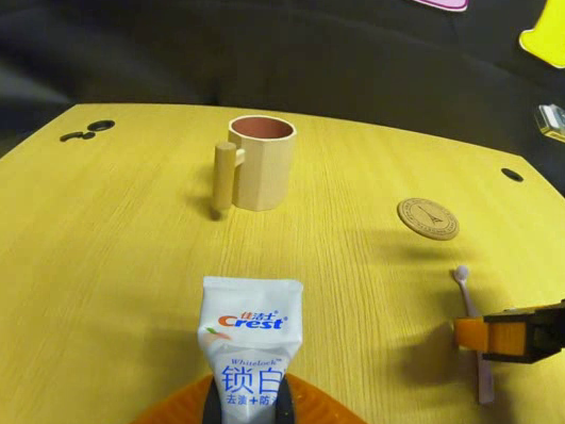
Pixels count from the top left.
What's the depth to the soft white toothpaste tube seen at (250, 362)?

12 centimeters

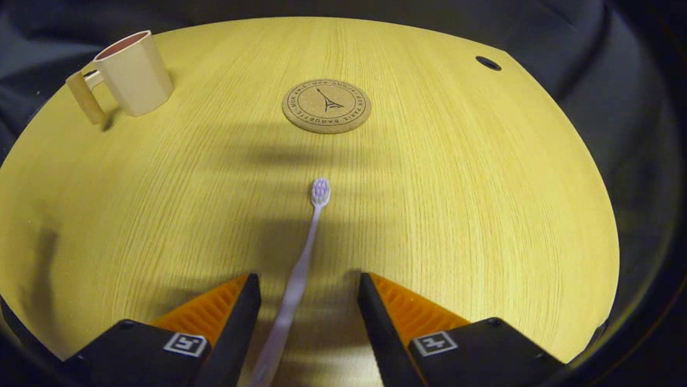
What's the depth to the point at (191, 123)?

22 centimeters

